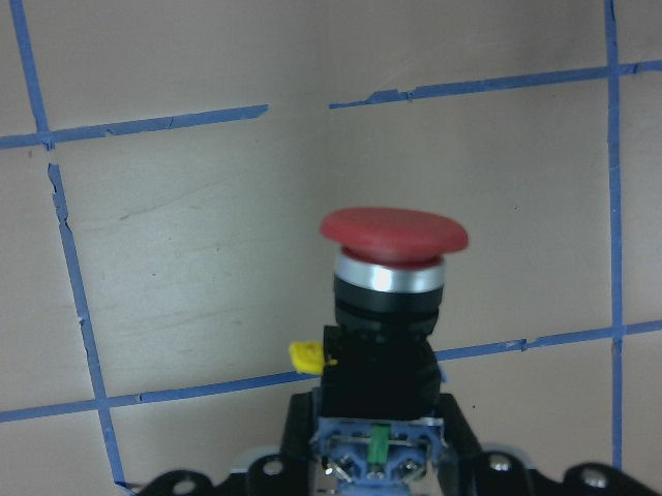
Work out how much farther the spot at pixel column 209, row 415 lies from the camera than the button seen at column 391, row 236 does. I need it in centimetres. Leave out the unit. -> 31.6
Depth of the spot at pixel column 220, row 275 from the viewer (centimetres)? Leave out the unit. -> 42.5
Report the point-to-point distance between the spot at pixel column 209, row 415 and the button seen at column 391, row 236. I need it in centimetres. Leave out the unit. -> 37.7
